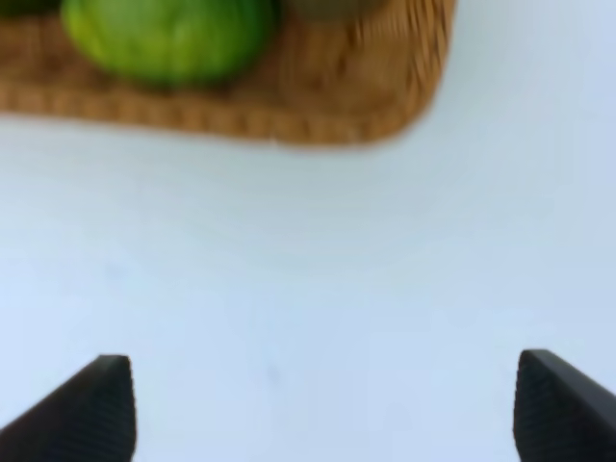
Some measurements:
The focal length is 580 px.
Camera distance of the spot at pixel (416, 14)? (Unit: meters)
I'd say 0.269 m.
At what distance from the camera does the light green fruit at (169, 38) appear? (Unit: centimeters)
24.4 cm.
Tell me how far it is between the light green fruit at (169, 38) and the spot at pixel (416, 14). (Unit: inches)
Roughly 4.4 in.
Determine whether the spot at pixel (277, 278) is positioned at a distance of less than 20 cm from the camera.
no
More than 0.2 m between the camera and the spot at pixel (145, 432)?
yes
